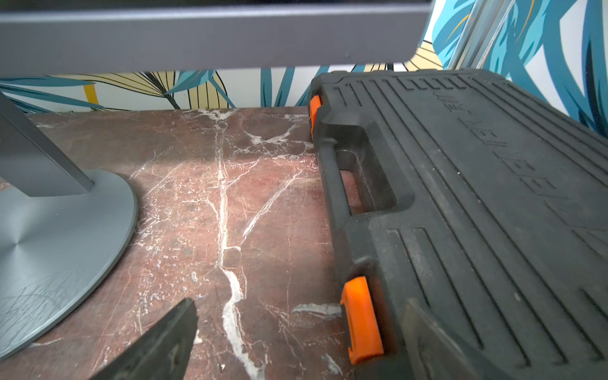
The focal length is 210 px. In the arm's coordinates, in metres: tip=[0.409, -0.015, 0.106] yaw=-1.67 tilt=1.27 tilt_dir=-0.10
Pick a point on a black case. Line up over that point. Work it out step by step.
Black case: pixel (480, 234)
Where the gripper would land: (299, 354)
Error right in the image ~ 0.115 m
Error up in the image ~ 0.046 m
Image right, in the arm's axes = (cos(yaw), sin(yaw)) = (cos(-1.67), sin(-1.67)) = (-0.099, -0.995)
Image up, in the arm's axes = (-sin(yaw), cos(yaw)) = (0.995, -0.099)
Move = error right * image right + error up * image up = 0.115 * (-0.099, -0.995) + 0.046 * (0.995, -0.099) = (0.034, -0.119) m
Goal = tip + move = (0.409, -0.015) + (0.034, -0.119) = (0.443, -0.134) m
Distance to move = sqrt(0.034**2 + (-0.119)**2) = 0.124 m
Lined up before the move (within 0.02 m)? 0.124 >= 0.02, so no
